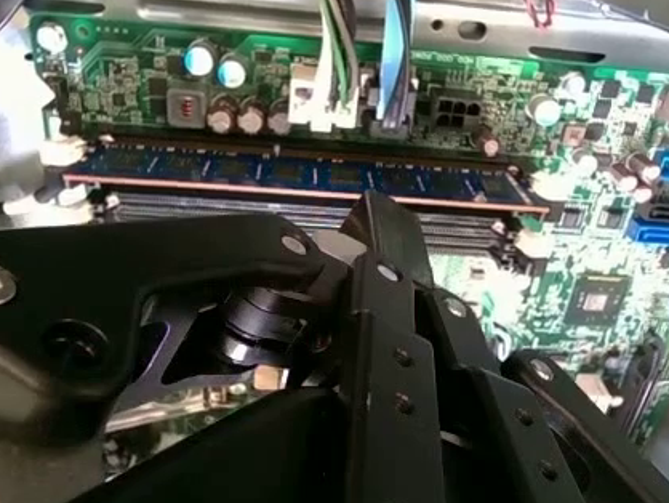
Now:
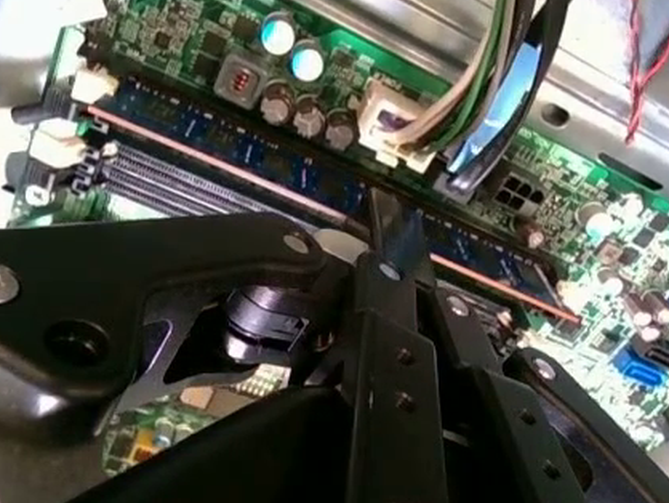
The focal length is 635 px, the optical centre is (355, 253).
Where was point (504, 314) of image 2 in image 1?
[497, 224]
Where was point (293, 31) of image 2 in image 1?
[210, 51]
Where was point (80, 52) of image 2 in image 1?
[61, 131]
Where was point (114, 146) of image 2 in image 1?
[115, 197]
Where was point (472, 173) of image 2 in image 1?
[393, 112]
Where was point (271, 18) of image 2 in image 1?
[191, 47]
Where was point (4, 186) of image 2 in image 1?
hidden
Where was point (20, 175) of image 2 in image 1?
hidden
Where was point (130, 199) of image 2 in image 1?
hidden
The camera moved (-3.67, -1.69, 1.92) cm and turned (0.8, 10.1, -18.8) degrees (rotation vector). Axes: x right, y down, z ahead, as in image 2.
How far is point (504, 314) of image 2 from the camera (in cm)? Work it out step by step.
Match in image 1: (497, 224)
Lens distortion: small
Corrected for the turn = (497, 224) rotated by (-0.8, -10.1, 18.8) degrees = (385, 262)
Parallax in x = 385 - 504 = -119 px
Pixels from centre = 385 - 355 = 30 px
Depth = (focal length · move right - pixels from centre · move ahead) / parallax = (635 · (-3.67) - 30 · 1.92) / (-119) = (-2330.45 - 57.6) / (-119) = -2388.05 / (-119) = 20.1 cm
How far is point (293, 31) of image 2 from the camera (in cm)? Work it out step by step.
Match in image 1: (210, 51)
Lens distortion: small
Corrected for the turn = (210, 51) rotated by (-0.8, -10.1, 18.8) degrees = (166, -5)
Parallax in x = 166 - 293 = -127 px
Pixels from centre = 166 - 355 = -189 px
Depth = (focal length · move right - pixels from centre · move ahead) / parallax = (635 · (-3.67) - (-189) · 1.92) / (-127) = (-2330.45 - (-362.88)) / (-127) = -1967.57 / (-127) = 15.5 cm
